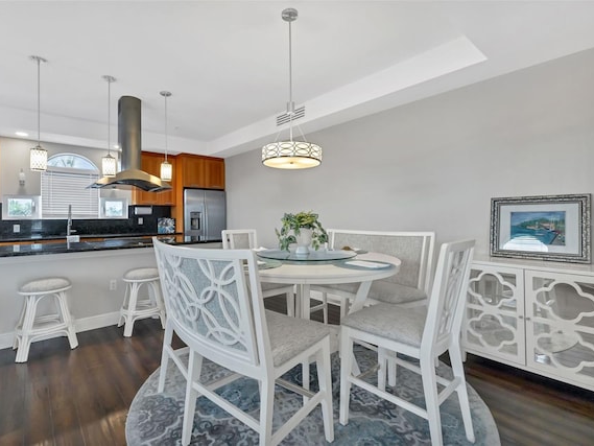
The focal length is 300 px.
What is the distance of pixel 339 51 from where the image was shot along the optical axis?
249 cm

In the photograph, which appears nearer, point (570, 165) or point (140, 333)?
point (570, 165)

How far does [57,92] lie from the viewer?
121 inches

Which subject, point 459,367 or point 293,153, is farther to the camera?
point 293,153

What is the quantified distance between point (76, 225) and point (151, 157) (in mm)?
1645

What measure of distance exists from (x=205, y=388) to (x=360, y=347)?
5.14 feet

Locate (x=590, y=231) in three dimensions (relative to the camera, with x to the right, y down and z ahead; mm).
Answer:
(1966, 56, 2134)

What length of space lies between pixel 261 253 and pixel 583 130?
94.6 inches

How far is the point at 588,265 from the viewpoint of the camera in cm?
205

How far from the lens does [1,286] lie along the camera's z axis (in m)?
2.39

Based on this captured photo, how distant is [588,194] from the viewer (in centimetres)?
217

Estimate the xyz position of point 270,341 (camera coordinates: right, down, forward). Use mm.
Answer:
(-120, 529, 1347)

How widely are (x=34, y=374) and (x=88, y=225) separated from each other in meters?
3.45

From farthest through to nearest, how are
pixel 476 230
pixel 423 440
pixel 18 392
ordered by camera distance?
pixel 476 230, pixel 18 392, pixel 423 440

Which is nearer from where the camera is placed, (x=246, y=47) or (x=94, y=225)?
(x=246, y=47)

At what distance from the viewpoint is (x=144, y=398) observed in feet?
5.88

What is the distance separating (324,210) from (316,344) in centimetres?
260

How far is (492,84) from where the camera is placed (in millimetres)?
2602

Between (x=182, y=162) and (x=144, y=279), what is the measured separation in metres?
2.90

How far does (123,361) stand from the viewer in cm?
224

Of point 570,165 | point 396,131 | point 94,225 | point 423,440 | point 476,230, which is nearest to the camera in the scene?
point 423,440

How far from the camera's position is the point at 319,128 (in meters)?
3.92

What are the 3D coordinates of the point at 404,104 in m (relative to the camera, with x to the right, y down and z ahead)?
(1.10, -1.22, 3.17)
